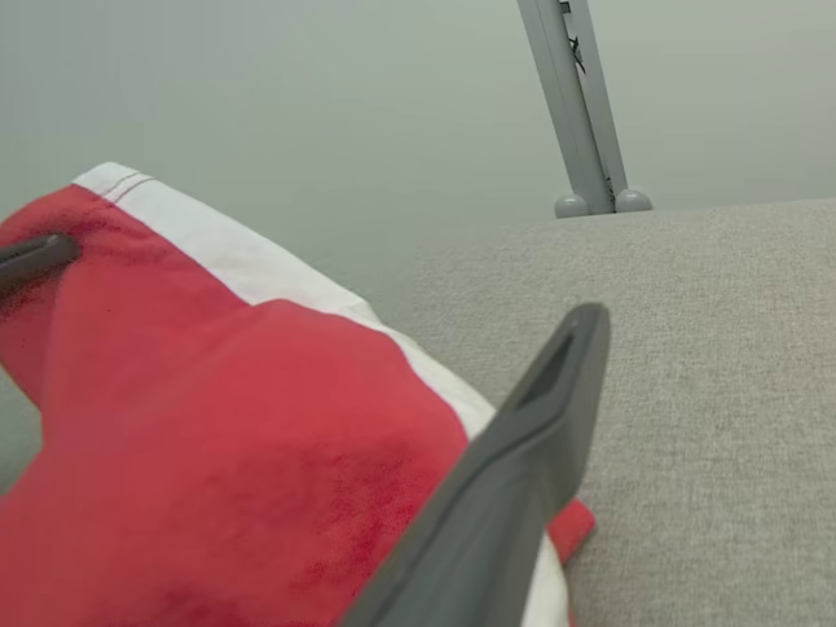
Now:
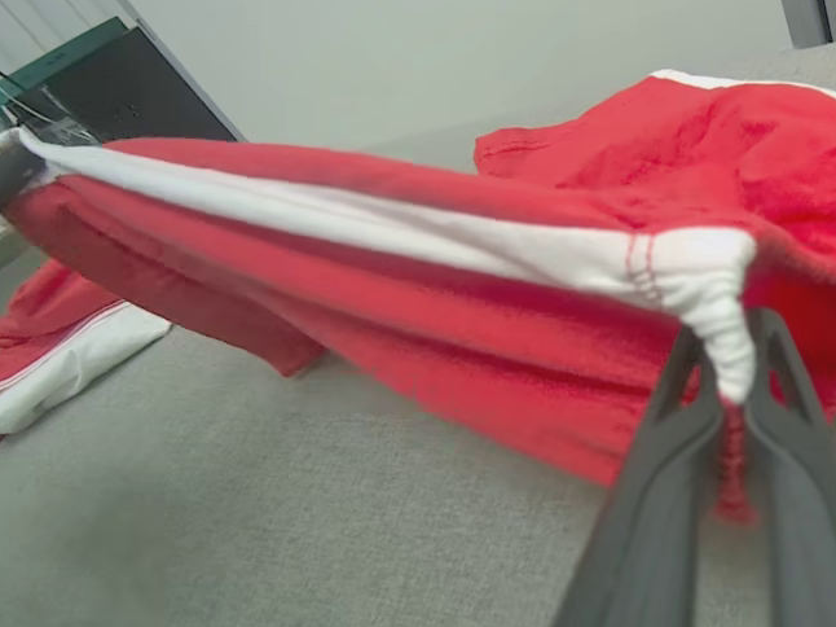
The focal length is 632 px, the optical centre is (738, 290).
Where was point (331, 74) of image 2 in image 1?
[31, 170]
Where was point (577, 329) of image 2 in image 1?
out of view
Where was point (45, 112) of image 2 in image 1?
out of view
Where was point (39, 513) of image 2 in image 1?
out of view
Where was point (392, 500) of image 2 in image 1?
out of view
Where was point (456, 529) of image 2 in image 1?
out of view
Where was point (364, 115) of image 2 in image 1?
hidden
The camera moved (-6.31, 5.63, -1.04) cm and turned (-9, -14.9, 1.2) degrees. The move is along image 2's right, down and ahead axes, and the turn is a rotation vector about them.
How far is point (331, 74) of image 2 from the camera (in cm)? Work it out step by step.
Same point in image 1: (31, 170)
Lens distortion: too large to triangulate
Depth ≈ 89.7 cm
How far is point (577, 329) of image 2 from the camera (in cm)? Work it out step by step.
Same point in image 1: out of view, so can't triangulate
Depth ≈ 12.9 cm
